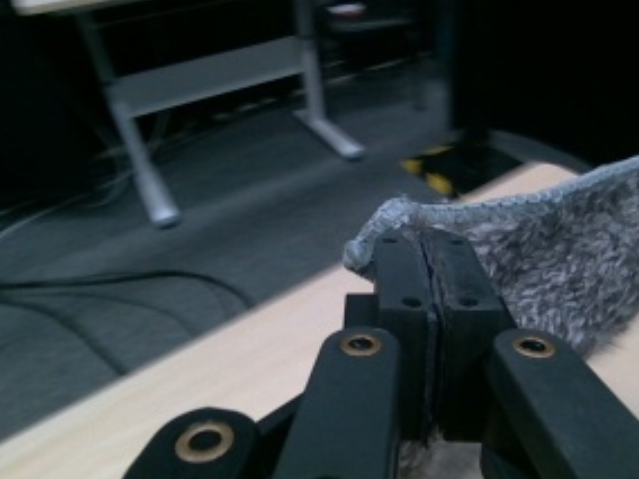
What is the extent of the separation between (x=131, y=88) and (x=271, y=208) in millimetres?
672

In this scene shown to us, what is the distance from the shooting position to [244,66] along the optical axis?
6.804ft

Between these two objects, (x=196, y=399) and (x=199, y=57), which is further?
(x=199, y=57)

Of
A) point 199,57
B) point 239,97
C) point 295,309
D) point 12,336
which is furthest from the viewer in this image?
point 239,97

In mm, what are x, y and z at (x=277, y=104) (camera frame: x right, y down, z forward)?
(-206, -695, 2569)

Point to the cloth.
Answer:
[597, 239]

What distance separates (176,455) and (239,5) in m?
2.19

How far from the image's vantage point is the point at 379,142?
2142 millimetres

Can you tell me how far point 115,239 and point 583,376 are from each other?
1867 millimetres

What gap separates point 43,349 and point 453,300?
5.130 ft

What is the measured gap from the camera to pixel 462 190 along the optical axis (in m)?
1.77

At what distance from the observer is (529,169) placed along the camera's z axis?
650 mm

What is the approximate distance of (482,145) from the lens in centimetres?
178.7

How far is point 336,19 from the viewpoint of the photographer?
73.94 inches

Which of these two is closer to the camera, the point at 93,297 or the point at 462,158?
the point at 93,297

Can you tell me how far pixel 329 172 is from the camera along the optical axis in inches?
78.28

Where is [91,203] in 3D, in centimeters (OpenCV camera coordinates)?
(-86.3, -13.7, 198.1)

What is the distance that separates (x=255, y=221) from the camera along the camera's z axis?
1.78 m
